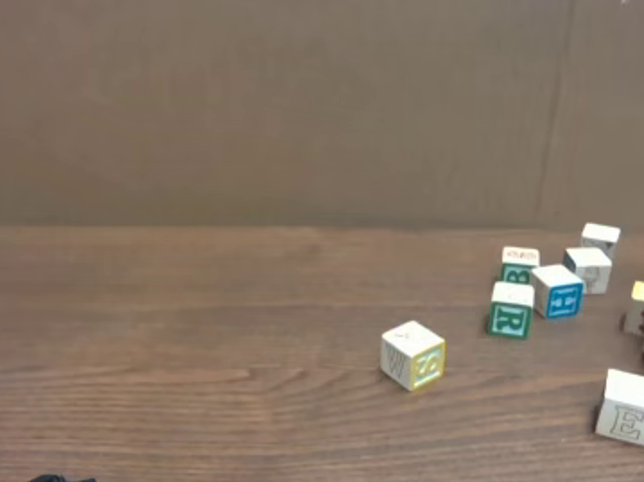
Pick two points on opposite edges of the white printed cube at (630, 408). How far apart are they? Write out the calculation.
Real size ≈ 3.8 cm
Edge pixels: (623, 439), (638, 376)
Size in pixels = √((638 - 623)² + (439 - 376)²) = 65 px
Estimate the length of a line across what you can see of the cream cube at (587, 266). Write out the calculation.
Real size ≈ 3.8 cm
Edge pixels: (587, 248), (587, 292)
Size in pixels = 292 - 248 = 44 px
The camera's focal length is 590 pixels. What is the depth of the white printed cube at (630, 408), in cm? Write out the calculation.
Distance from the camera = focal length · real size / size in pixels = 590 · 3.8 / 65 = 34.5 cm
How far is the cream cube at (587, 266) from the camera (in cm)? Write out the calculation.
Distance from the camera = focal length · real size / size in pixels = 590 · 3.8 / 44 = 51.0 cm
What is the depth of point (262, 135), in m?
0.610
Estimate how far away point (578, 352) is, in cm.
42.5
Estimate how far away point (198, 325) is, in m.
0.458
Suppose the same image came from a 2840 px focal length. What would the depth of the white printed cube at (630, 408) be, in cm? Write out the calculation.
Distance from the camera = focal length · real size / size in pixels = 2840 · 3.8 / 65 = 166.0 cm
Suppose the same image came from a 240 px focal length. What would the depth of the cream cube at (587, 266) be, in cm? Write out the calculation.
Distance from the camera = focal length · real size / size in pixels = 240 · 3.8 / 44 = 20.7 cm
